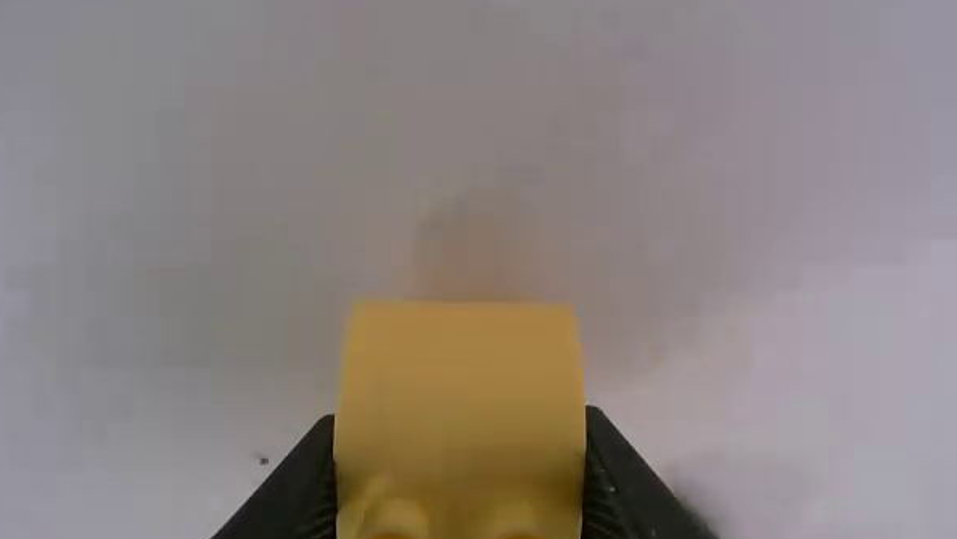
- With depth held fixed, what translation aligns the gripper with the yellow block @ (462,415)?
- right: 0.000 metres, up: 0.015 metres
